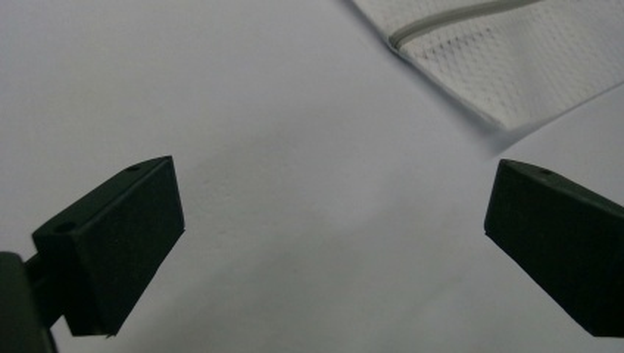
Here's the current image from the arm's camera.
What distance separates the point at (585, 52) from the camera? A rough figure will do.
roughly 22 cm
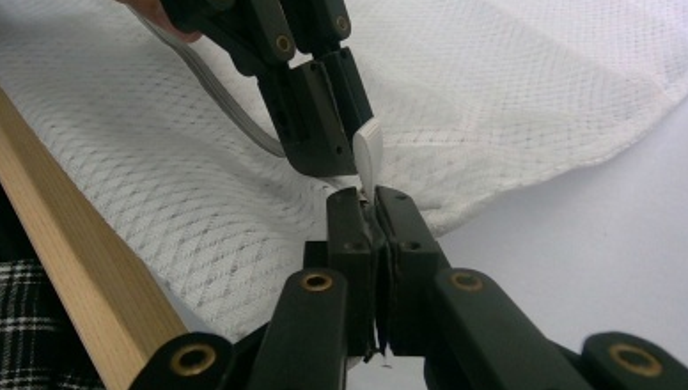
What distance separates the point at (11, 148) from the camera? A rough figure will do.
roughly 20 cm
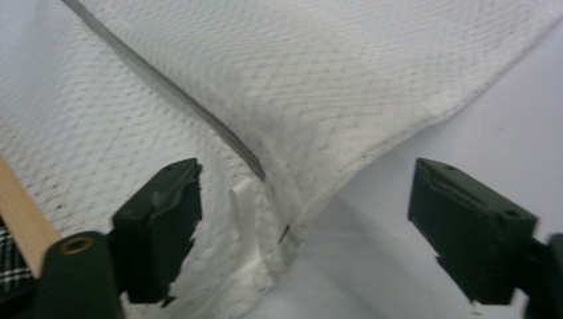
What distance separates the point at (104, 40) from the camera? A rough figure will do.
roughly 20 cm
